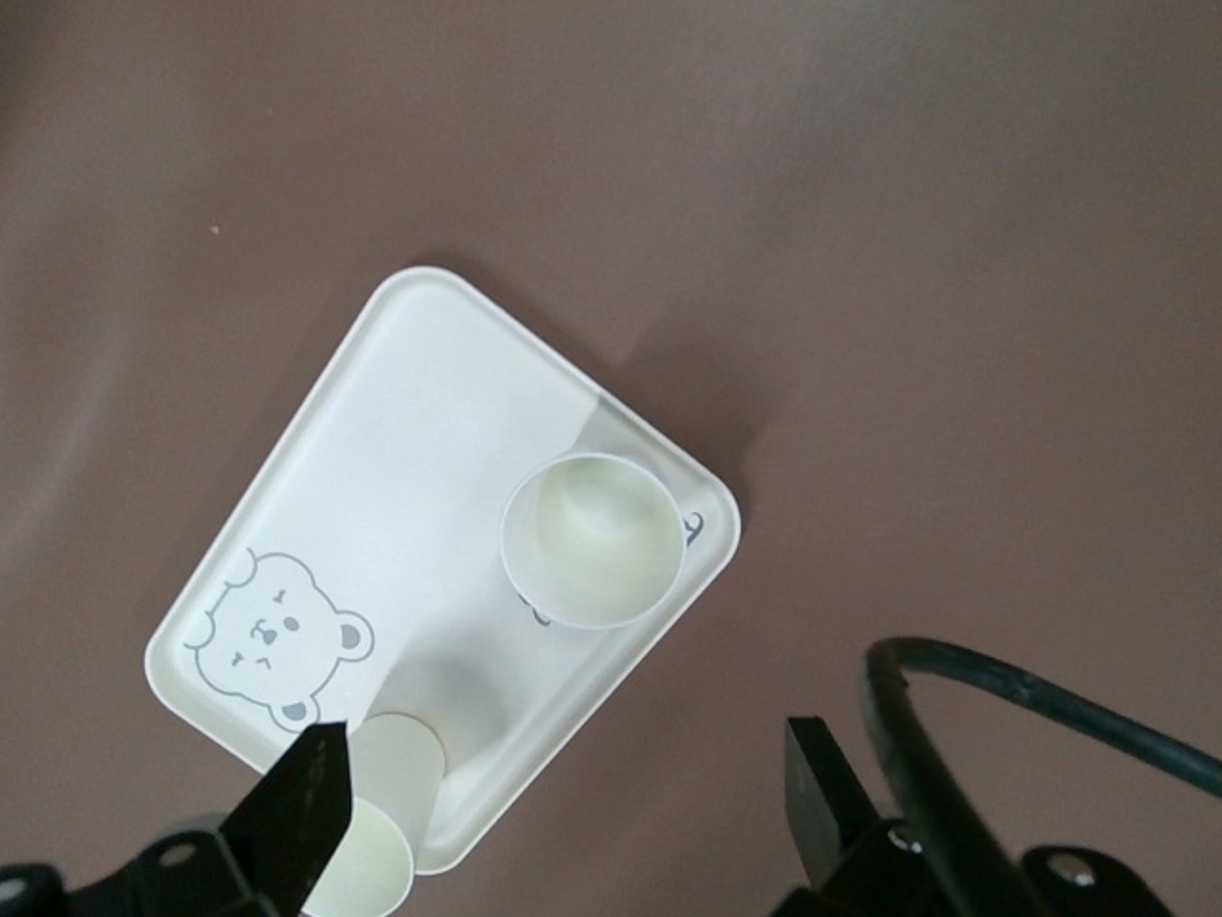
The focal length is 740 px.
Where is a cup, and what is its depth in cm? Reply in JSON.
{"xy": [592, 526], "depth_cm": 38.8}
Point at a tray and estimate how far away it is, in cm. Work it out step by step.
Pixel: (350, 597)
Edge pixels: (269, 457), (593, 710)
Apparent span = sqrt((593 - 269)**2 + (710 - 457)**2) = 411 px
Real span ~ 22.3 cm
Depth = focal length * real span / apparent span = 740 * 22.3 / 411 = 40.2 cm
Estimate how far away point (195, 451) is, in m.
0.402
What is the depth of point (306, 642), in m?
0.424
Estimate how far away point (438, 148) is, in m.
0.352
